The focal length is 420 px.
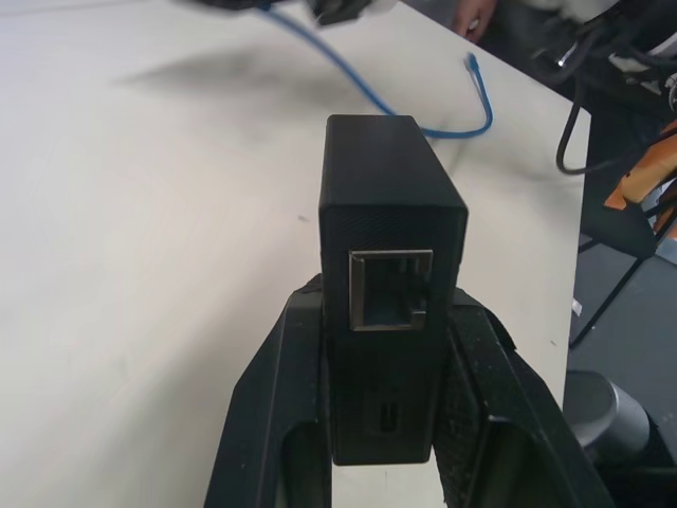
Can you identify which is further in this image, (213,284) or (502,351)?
(213,284)

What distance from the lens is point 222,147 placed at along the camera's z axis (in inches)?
9.27

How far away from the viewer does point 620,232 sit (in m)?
0.92

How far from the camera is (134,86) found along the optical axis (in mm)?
245

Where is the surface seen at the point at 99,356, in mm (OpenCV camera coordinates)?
(-82, 35, 143)

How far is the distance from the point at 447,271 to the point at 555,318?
0.22 m

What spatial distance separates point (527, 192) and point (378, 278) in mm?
308

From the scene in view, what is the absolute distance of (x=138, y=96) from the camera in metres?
0.24

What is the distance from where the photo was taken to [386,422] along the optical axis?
2.97 inches

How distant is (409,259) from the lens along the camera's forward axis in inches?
2.46

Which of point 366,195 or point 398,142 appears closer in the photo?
point 366,195

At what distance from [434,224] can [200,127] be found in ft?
0.70

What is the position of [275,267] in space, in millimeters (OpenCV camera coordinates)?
(-29, 5, 193)

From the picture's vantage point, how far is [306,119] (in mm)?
286

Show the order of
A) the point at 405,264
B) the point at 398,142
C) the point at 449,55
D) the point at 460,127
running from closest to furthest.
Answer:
1. the point at 405,264
2. the point at 398,142
3. the point at 460,127
4. the point at 449,55

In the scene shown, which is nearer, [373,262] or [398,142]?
[373,262]

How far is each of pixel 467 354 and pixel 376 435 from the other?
2.5 centimetres

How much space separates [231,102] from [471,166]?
0.607 feet

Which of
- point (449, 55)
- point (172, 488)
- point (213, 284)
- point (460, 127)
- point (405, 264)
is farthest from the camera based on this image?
point (449, 55)

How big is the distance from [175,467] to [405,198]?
0.387ft

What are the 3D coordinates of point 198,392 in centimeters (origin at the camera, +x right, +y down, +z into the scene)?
(-5.0, 4.8, 14.7)

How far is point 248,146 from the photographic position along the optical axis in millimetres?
245

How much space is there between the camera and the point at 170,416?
0.454 ft
